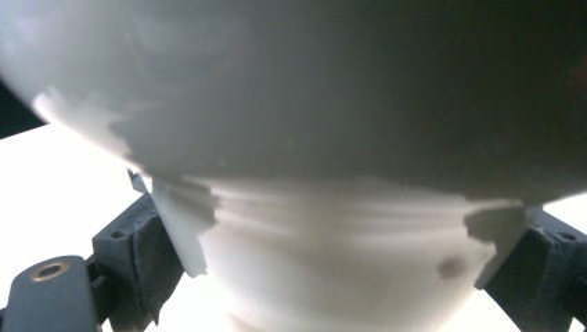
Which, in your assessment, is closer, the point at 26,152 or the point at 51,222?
the point at 51,222

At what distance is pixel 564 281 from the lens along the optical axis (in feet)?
0.21

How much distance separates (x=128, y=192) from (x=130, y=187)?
1.1 cm

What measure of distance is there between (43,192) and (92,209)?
0.08 meters

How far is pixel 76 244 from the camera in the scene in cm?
27.4

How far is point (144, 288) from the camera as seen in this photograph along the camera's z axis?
0.07m

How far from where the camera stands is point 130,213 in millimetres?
73

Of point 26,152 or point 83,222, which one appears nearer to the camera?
point 83,222

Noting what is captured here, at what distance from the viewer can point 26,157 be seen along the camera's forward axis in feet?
1.38

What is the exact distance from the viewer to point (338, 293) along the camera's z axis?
0.210 feet

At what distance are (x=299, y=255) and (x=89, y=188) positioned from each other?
37.7 cm

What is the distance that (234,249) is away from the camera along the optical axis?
0.206ft

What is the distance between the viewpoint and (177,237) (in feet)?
0.23

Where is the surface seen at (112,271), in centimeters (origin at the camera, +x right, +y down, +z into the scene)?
(-4.0, 2.3, 6.6)

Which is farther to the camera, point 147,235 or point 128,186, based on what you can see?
point 128,186

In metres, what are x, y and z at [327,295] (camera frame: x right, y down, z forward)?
(0.008, 0.028, 0.064)

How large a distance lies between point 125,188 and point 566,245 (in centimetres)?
38.2

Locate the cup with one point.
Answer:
(332,139)
